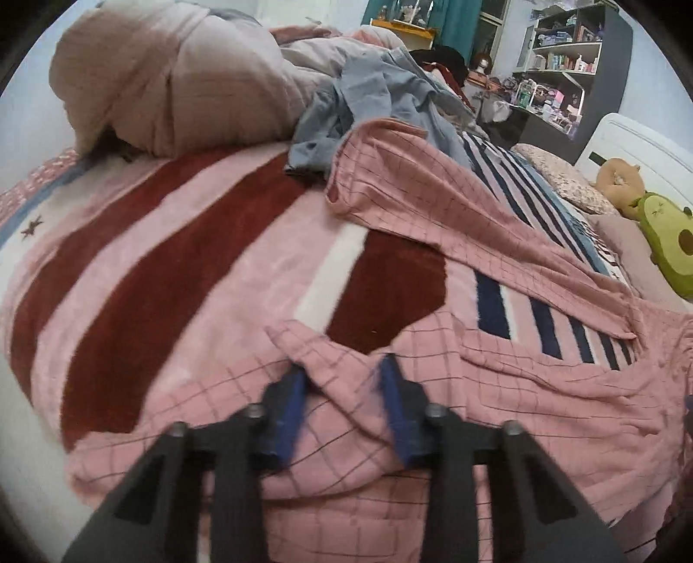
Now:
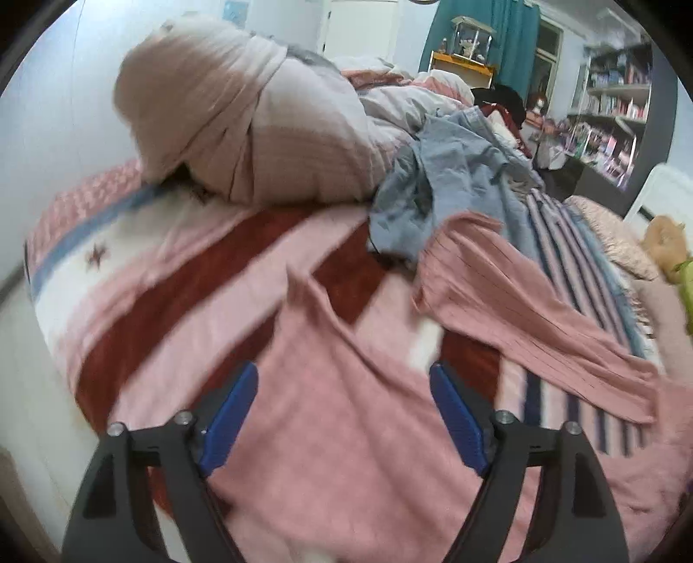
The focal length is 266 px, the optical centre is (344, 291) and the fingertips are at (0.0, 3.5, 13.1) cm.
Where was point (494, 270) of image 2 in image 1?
[421, 170]
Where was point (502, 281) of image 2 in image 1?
[432, 180]
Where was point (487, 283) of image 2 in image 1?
[415, 183]
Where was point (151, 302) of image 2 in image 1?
[73, 245]
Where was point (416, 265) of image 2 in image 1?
[330, 169]
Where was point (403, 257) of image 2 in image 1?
[319, 170]
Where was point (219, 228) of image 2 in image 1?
[142, 177]
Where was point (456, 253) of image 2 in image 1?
[376, 157]
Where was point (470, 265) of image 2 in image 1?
[394, 169]
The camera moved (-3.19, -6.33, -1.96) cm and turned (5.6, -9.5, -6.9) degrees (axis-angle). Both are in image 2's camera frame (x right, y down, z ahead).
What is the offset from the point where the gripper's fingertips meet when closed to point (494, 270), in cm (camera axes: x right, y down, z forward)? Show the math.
Match in image 1: (421, 170)
Lens distortion: too large to triangulate
Estimated depth ≈ 25.1 cm
Right of the camera ≈ 16.0 cm
Down from the camera ≈ -2.2 cm
From the fingertips = (right, down, depth) − fingertips = (16.0, -2.2, 25.1) − (0.0, 3.5, 13.1) = (16.0, -5.7, 12.0) cm
Between the fingers? no
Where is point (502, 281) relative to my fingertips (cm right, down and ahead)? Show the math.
Match in image 1: (432, 180)
Lens distortion: too large to triangulate
Estimated depth ≈ 25.0 cm
Right of the camera ≈ 17.0 cm
Down from the camera ≈ -1.1 cm
From the fingertips = (right, down, depth) − fingertips = (17.0, -1.1, 25.0) − (0.0, 3.5, 13.1) = (17.0, -4.6, 11.9) cm
Between the fingers? no
